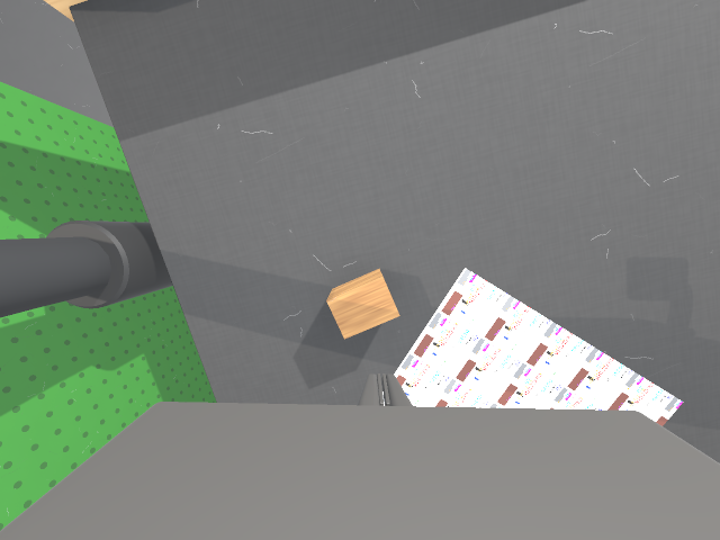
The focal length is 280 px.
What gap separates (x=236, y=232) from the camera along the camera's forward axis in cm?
29.3

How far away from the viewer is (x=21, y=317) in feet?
1.011

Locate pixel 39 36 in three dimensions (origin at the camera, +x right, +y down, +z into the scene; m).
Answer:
(-1.031, -0.752, 0.899)

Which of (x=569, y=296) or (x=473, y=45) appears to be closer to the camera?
(x=473, y=45)

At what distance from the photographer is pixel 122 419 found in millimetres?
386

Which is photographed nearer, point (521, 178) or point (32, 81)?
point (521, 178)

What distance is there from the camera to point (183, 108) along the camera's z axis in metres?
0.275

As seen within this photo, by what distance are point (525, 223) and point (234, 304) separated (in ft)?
1.051

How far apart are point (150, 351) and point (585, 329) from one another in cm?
61.4

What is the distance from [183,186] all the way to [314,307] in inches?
7.22

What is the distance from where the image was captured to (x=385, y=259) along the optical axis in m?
0.295

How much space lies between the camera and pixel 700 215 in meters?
0.286

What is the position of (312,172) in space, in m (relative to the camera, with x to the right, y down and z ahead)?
(-0.049, -0.099, 0.283)

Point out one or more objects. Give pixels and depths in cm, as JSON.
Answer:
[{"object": "block", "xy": [361, 304], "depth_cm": 25.1}]

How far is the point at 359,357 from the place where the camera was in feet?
1.024

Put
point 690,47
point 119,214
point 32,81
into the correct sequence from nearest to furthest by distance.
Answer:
1. point 690,47
2. point 119,214
3. point 32,81

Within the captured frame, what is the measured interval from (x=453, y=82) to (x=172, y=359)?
1.944ft

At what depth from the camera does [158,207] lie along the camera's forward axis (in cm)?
29.0
